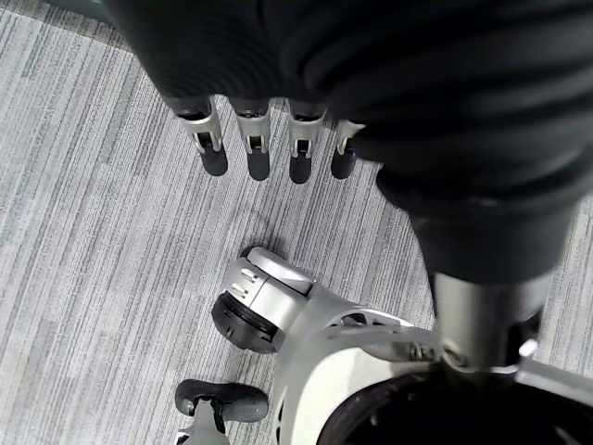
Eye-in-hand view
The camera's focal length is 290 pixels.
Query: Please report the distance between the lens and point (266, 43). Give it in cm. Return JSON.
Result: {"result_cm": 6.1}
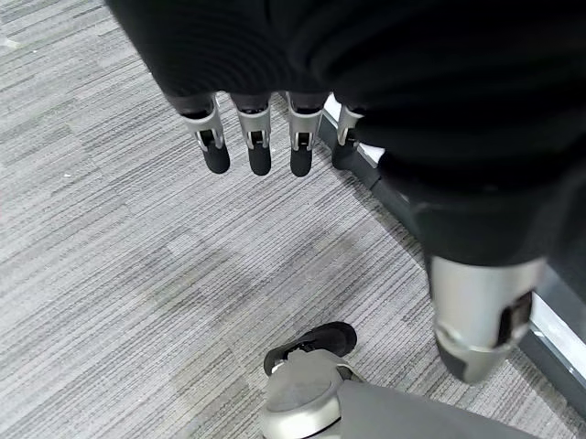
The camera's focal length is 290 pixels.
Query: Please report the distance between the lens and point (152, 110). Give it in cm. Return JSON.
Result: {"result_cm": 73.0}
